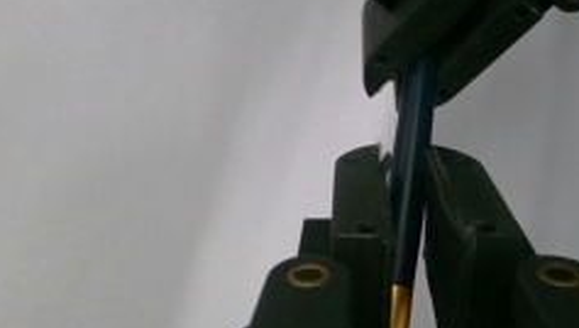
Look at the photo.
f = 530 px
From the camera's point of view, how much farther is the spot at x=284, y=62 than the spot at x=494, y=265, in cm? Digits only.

15

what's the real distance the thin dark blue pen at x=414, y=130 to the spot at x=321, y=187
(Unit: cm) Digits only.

11

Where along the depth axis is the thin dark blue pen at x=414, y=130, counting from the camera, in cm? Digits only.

10

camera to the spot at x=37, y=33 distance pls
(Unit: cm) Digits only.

22

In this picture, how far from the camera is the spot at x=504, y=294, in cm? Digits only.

7

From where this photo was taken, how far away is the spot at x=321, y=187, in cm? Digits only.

20

